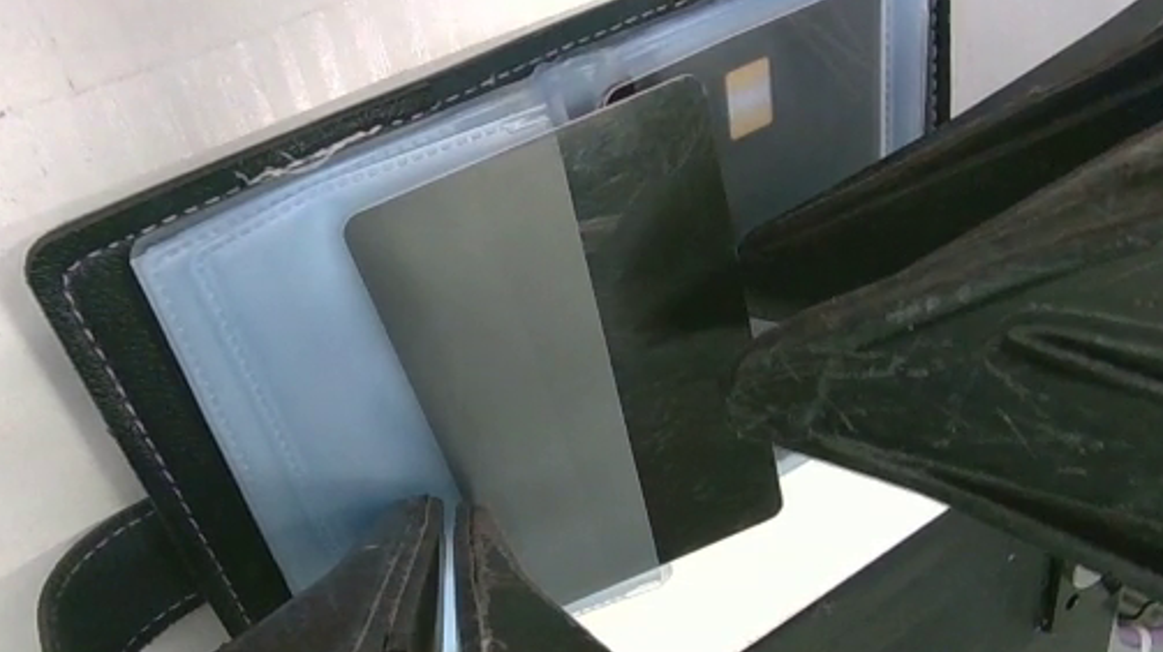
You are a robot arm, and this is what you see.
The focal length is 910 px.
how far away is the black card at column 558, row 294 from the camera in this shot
0.135 m
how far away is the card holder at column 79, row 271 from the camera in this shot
0.111 m
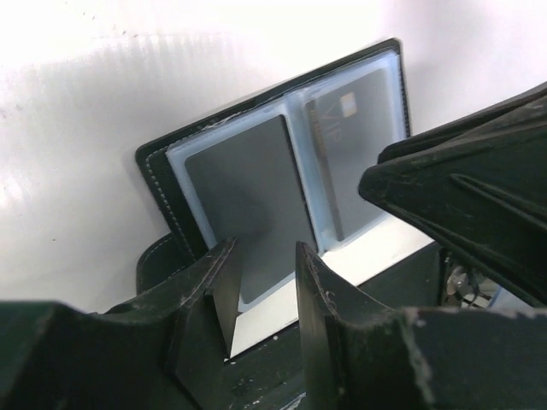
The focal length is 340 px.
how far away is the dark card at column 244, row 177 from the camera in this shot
0.155 m
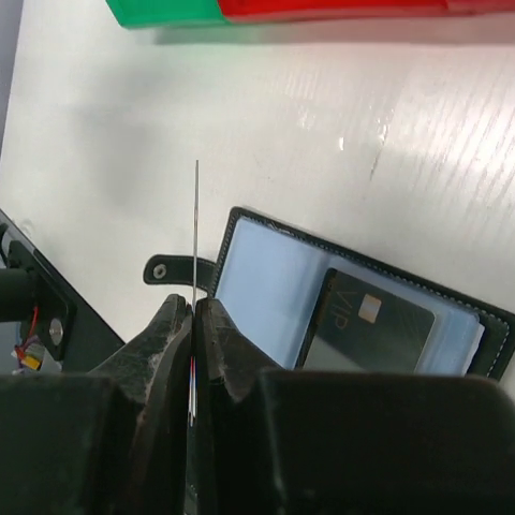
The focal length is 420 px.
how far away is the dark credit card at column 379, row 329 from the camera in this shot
0.188 m
